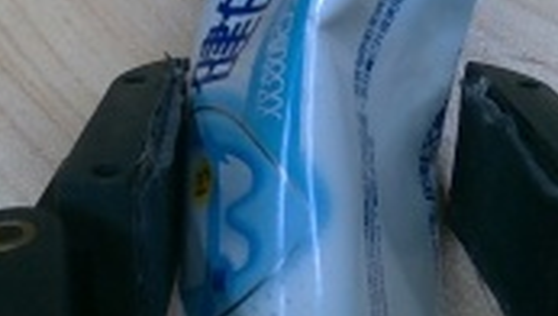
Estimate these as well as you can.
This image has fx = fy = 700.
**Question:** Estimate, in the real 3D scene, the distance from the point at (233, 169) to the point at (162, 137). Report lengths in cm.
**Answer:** 1.0 cm.

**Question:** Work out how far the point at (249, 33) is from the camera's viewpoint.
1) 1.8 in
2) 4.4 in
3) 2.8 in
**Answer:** 3

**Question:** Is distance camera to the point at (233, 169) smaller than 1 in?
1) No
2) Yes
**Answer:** 1

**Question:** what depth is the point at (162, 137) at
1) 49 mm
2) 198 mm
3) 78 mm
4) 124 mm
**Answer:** 3

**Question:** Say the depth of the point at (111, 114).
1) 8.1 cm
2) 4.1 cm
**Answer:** 1

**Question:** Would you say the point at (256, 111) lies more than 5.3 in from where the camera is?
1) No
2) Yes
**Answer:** 1

